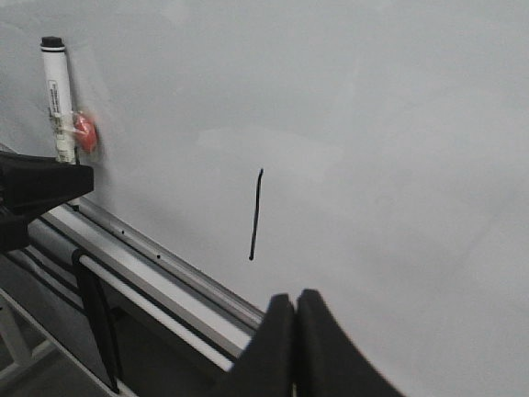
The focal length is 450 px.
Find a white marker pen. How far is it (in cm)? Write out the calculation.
Position in the image: (51, 45)
Edge pixels: (51, 37), (68, 161)
Span in the image = sqrt((68 - 51)^2 + (161 - 37)^2) = 125 px
Actual span: about 9.3 cm
Distance from the camera = focal length * actual span / span in the image = 450 * 9.3 / 125 = 33.5 cm
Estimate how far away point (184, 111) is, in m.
0.28
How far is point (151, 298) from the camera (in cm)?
46.2
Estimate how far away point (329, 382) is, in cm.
7.3
